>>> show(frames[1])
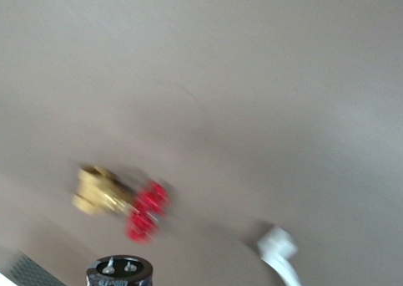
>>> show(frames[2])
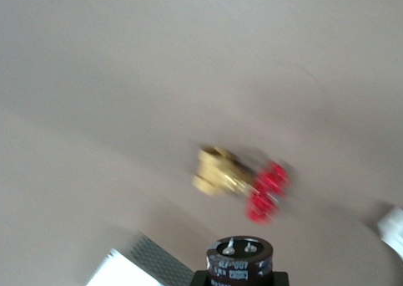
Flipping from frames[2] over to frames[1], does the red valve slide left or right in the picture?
left
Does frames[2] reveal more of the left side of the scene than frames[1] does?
yes
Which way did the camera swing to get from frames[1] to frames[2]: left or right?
left
